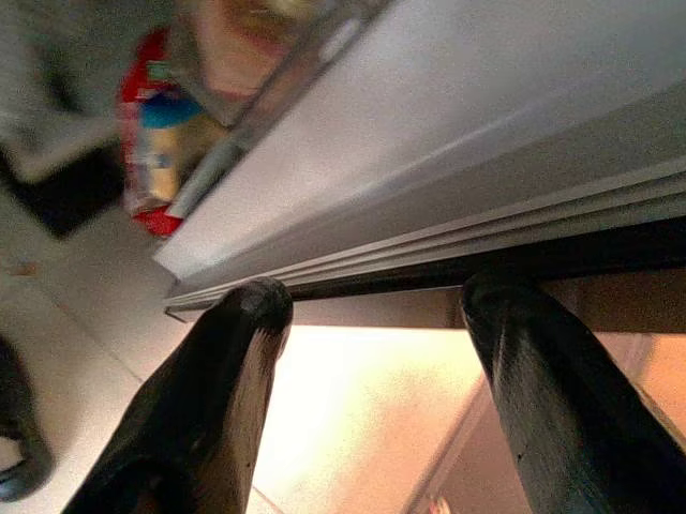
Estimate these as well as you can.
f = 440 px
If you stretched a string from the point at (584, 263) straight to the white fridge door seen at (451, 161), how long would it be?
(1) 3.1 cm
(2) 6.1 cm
2
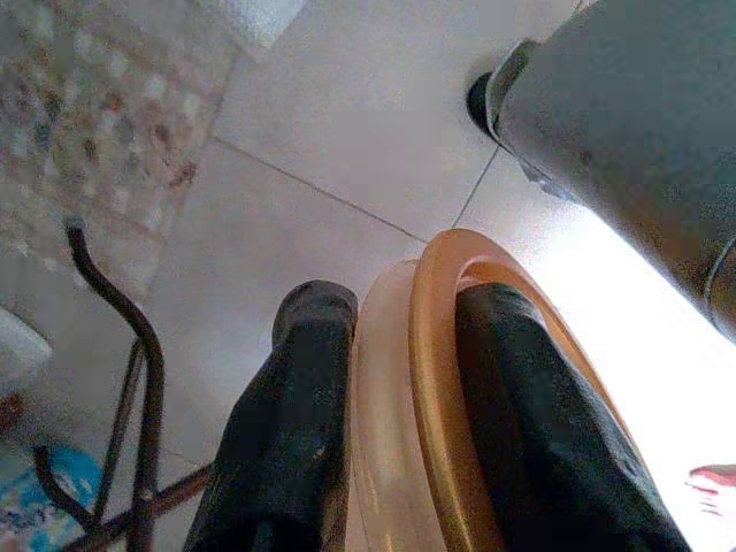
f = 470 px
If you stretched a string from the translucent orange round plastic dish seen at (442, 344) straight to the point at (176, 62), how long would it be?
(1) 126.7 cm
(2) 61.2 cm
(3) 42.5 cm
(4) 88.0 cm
2
